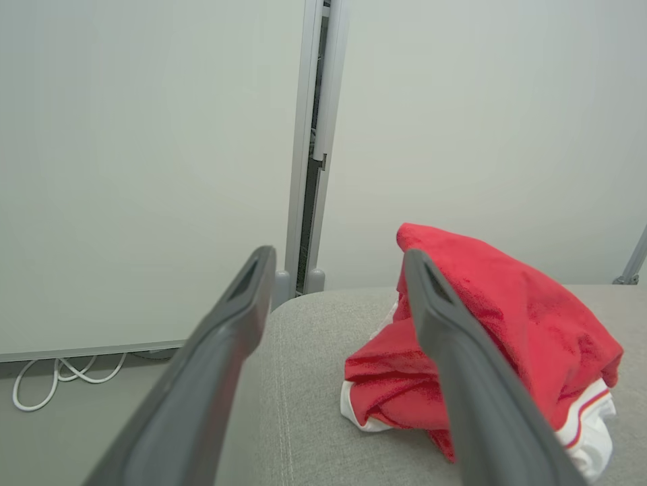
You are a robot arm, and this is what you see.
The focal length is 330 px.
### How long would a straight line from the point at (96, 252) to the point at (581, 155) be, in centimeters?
About 112.5 cm.

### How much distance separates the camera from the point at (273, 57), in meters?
About 0.562 m.

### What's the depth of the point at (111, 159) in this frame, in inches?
About 22.3 in.

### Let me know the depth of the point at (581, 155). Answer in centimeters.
About 79.9 cm.

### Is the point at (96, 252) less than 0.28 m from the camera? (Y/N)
N.

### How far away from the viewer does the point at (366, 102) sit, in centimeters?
About 62.8 cm.

